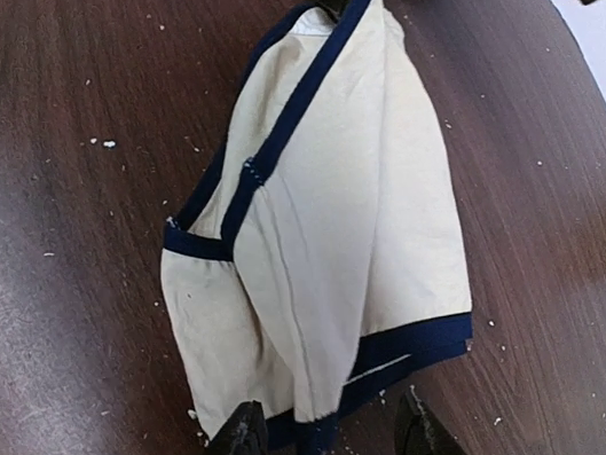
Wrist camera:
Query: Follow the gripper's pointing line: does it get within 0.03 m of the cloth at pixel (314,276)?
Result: Yes.
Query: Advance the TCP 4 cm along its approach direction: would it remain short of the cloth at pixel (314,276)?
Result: Yes.
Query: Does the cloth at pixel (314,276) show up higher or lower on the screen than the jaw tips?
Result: Higher.
